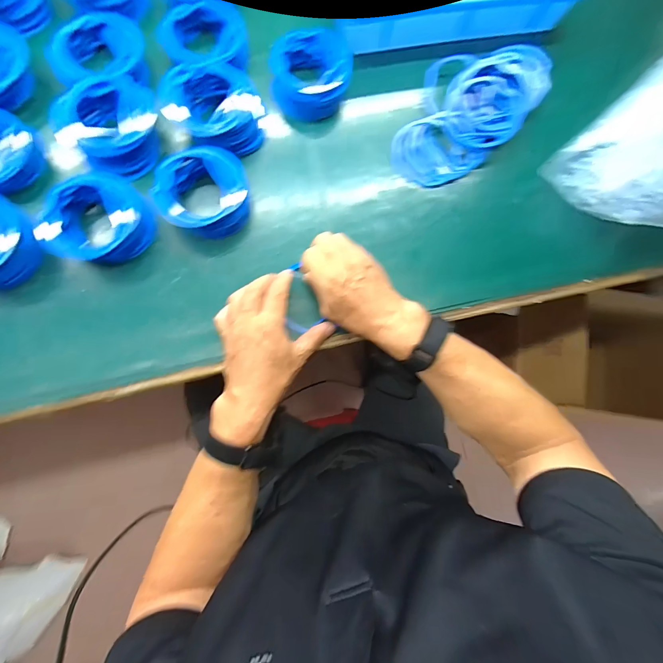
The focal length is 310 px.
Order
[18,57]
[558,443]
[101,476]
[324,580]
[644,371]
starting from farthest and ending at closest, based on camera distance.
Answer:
[101,476] → [644,371] → [18,57] → [558,443] → [324,580]

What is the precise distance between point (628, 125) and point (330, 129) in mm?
387

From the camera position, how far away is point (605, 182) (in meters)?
0.446

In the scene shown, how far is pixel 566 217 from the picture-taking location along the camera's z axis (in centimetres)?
47.4

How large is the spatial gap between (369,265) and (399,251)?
0.090 metres

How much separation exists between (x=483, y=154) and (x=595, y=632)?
0.496 meters

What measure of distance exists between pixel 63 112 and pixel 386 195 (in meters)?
0.400

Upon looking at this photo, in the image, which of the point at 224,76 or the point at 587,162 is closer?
the point at 224,76

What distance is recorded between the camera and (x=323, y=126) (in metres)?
0.436

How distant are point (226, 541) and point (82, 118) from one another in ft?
1.693

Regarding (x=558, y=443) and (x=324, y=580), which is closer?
(x=324, y=580)

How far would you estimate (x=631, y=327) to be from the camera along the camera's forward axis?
1.187 metres

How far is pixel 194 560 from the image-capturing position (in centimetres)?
28.9

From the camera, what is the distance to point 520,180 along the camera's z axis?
45.2 cm

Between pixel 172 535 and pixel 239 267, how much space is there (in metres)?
0.304

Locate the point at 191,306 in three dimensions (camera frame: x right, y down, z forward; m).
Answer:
(-0.172, -0.030, 0.384)

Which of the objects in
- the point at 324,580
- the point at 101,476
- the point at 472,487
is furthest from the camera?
the point at 101,476

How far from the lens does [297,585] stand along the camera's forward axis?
0.229 metres

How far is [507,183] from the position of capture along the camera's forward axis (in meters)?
0.450

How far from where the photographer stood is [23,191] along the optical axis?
0.369 metres

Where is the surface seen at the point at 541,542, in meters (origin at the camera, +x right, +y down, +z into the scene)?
(0.152, 0.152, 0.226)

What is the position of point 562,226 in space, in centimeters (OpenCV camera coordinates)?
(35.4, -16.2, 48.0)

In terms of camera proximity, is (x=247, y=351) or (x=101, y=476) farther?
(x=101, y=476)
